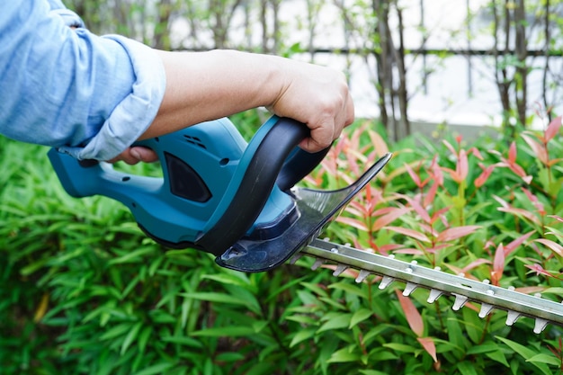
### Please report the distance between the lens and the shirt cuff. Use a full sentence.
The camera depth at the shirt cuff is 1025 mm.

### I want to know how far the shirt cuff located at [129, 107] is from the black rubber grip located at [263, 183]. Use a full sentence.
The estimated distance from the black rubber grip located at [263, 183] to the shirt cuff located at [129, 107] is 188 mm.

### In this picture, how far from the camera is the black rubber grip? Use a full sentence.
Along the camera's viewing axis, the black rubber grip is 1126 mm out.

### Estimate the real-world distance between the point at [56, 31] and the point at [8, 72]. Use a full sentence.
A straight line from the point at [56, 31] to the point at [8, 72] would be 65 mm long.

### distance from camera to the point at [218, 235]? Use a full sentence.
Judging by eye, the point at [218, 235] is 1184 mm from the camera.

